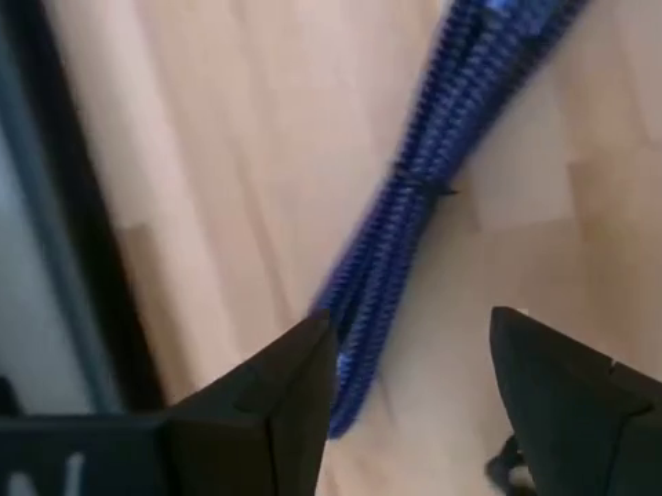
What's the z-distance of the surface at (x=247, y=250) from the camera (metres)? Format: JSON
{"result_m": 0.149}
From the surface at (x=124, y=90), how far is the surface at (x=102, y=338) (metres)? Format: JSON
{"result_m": 0.089}
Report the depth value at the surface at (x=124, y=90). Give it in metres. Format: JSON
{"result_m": 0.164}
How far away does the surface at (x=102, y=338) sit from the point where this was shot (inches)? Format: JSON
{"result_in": 6.7}
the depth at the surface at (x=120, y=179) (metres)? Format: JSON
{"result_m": 0.173}
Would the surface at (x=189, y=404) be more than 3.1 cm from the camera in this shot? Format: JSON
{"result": true}
